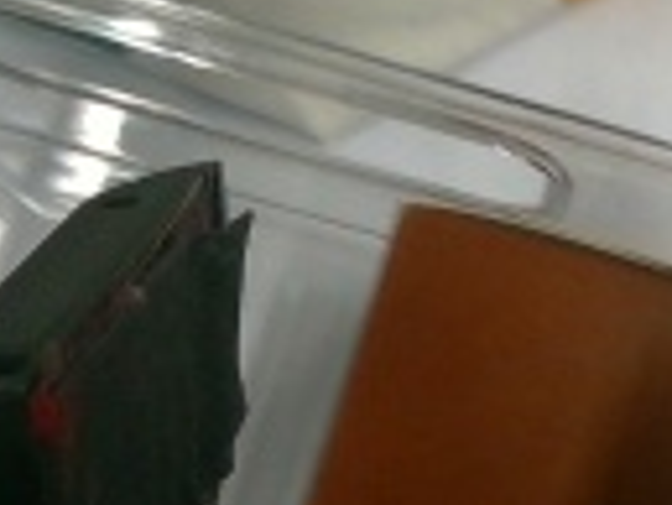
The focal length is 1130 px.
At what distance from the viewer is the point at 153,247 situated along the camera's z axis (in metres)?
0.09

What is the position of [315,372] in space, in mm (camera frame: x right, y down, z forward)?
(-3, 20, 196)

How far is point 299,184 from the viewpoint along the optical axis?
20.3 cm

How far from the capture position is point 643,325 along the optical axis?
0.13 metres

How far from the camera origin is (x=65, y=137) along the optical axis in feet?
0.69

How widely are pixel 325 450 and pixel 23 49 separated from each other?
0.11 meters

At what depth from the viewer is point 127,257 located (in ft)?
0.28

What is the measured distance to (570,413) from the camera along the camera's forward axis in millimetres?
129

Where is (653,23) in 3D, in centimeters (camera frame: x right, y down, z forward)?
(5.9, -4.3, 20.3)

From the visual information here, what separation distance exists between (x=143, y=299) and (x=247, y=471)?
0.12 m

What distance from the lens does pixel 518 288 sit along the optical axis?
13.3 cm

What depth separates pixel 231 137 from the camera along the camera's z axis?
206mm

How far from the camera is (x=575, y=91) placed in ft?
0.66

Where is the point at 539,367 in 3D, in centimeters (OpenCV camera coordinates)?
(2.4, 1.3, 13.1)
